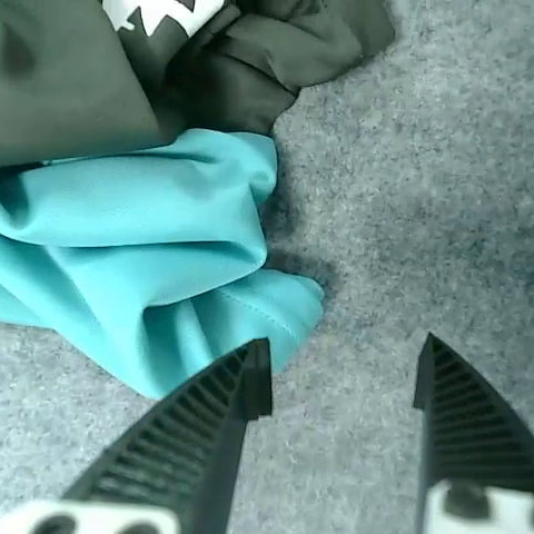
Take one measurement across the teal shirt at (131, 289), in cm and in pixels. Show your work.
Real span ≈ 7.8 cm
Opposite edges: (116, 156), (144, 394)
Span in the image = √((144 − 116)² + (394 − 156)²) = 240 px
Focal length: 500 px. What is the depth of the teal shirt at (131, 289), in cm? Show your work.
Depth = focal length × real span ÷ span in the image = 500 × 7.8 ÷ 240 = 16.2 cm
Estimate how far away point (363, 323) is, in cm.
20.0
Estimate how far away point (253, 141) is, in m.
0.19
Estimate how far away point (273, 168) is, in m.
0.19
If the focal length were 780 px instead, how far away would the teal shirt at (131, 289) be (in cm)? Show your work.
Depth = focal length × real span ÷ span in the image = 780 × 7.8 ÷ 240 = 25.4 cm
